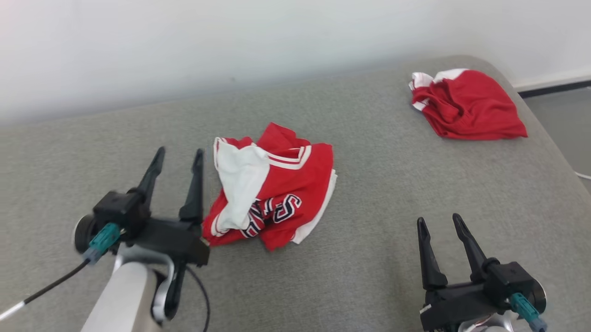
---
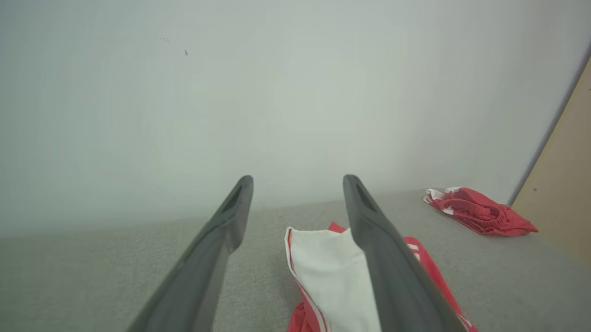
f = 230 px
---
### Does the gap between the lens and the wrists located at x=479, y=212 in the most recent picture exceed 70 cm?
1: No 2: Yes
1

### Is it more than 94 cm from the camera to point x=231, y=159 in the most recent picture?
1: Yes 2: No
2

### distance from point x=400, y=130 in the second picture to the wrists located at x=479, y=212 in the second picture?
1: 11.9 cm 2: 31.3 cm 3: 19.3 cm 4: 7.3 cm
2

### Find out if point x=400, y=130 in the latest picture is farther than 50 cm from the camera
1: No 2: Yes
2

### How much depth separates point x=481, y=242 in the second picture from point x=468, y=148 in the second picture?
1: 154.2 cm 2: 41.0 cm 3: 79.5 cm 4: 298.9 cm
2

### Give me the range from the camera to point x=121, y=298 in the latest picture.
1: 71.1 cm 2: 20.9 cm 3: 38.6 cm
2

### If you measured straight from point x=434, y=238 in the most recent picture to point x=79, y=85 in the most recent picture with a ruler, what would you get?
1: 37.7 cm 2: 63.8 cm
2

